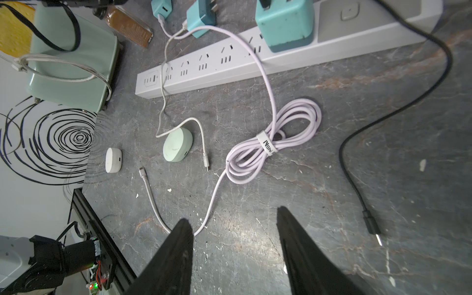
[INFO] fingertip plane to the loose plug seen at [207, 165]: 16.0 centimetres
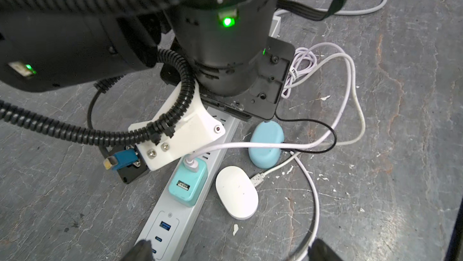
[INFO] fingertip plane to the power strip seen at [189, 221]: 10.8 centimetres
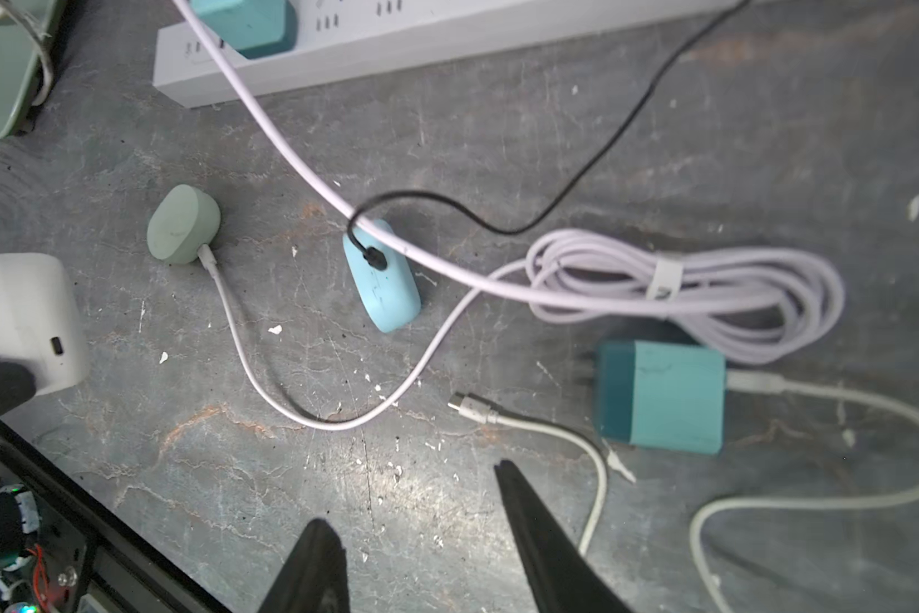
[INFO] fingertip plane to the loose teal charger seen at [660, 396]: 7.3 centimetres
